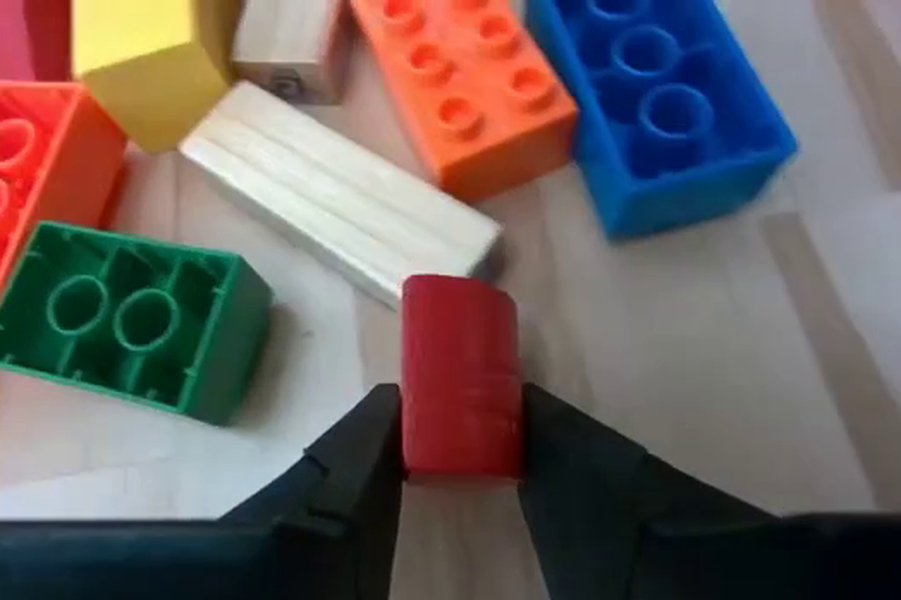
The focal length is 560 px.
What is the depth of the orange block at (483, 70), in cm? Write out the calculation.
True span ~ 3.2 cm
Opposite edges: (399, 110), (536, 45)
Span in the image = sqrt((536 - 399)**2 + (110 - 45)**2) = 152 px
Depth = focal length * true span / span in the image = 560 * 3.2 / 152 = 11.8 cm
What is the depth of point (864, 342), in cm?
10.9
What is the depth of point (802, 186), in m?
0.121
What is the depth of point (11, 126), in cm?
12.9
